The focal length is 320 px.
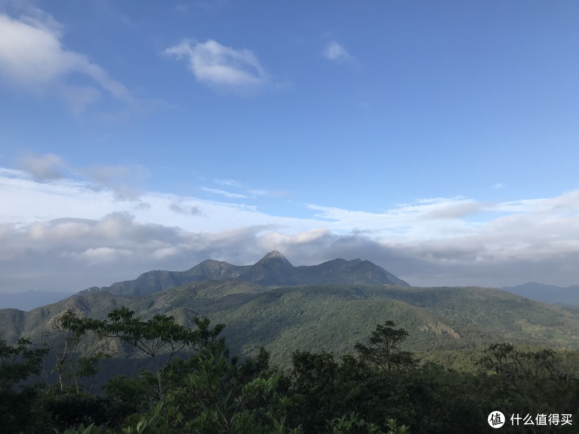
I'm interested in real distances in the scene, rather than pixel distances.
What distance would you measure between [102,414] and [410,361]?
27049mm

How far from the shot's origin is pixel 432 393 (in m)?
16.5

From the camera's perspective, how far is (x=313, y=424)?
13453 millimetres

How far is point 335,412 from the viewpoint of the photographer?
1368cm

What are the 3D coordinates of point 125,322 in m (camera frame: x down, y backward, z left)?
(5.93, -18.08, 9.21)

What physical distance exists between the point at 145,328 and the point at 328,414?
10928 mm

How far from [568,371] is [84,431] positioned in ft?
182

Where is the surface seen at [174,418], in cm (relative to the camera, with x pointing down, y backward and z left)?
(346, -553, 198)

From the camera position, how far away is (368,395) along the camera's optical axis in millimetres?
14867

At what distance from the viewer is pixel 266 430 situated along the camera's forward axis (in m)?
4.80

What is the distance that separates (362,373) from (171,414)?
15.6 metres

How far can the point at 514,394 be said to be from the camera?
2016 cm

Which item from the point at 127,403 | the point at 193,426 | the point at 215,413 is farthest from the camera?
the point at 127,403

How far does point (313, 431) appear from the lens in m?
13.2

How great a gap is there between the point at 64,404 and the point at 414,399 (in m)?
21.2

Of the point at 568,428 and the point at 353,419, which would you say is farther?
the point at 568,428

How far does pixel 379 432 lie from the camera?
797 centimetres

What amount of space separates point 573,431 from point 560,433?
1.61ft

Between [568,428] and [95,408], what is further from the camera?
[95,408]

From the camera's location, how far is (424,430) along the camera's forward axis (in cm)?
1336

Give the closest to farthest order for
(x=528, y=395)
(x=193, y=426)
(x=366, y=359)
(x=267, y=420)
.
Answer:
(x=193, y=426)
(x=267, y=420)
(x=528, y=395)
(x=366, y=359)

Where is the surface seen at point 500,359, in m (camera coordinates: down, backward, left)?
(11.11, -25.08, -16.50)
